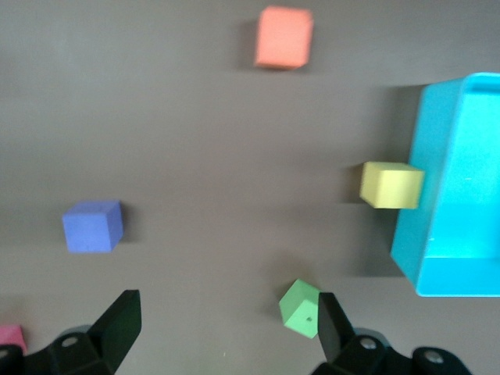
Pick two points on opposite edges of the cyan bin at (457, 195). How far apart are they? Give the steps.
Real size ≈ 31.6 cm
Opposite edges: (445, 82), (445, 296)
Size in pixels = 296 - 82 = 214 px
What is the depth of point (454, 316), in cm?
60.5
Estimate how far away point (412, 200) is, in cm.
45.6
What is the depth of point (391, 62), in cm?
45.3
